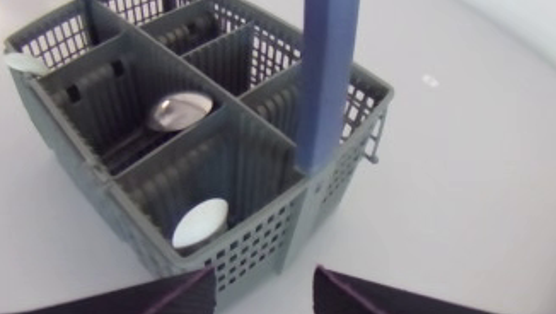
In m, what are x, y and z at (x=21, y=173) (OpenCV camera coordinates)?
(-0.223, 0.012, 0.285)

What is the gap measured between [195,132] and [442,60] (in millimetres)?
375

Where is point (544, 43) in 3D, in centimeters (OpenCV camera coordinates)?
(43.6, -19.1, 50.7)

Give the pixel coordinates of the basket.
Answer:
(234, 256)

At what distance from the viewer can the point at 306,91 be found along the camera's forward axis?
138 millimetres

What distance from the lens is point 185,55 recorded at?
231 millimetres

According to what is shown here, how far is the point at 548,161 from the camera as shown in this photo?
36.2 cm

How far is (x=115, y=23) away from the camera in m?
0.243

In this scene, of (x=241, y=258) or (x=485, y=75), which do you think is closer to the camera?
(x=241, y=258)

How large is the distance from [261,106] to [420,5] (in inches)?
17.59

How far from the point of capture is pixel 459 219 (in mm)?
302

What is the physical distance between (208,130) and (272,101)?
0.046 m

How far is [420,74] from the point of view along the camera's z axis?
1.386 ft

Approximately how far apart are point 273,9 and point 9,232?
39.5 cm

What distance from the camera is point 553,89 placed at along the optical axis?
0.458m

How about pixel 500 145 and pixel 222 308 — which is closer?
pixel 222 308

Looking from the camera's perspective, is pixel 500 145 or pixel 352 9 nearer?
pixel 352 9

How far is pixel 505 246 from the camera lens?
11.35 inches
